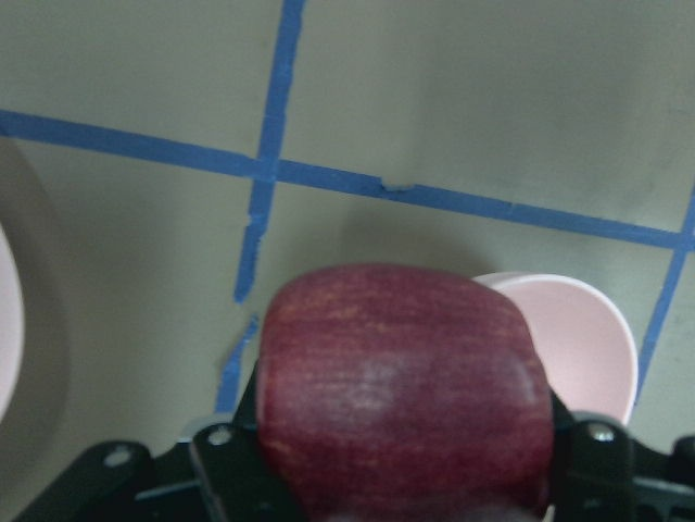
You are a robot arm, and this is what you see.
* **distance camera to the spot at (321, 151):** 23 centimeters
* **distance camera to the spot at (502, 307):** 13 centimeters
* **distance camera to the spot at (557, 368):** 27 centimeters
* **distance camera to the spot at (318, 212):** 24 centimeters
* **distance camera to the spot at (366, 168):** 24 centimeters
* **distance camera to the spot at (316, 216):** 24 centimeters
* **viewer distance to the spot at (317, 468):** 11 centimeters
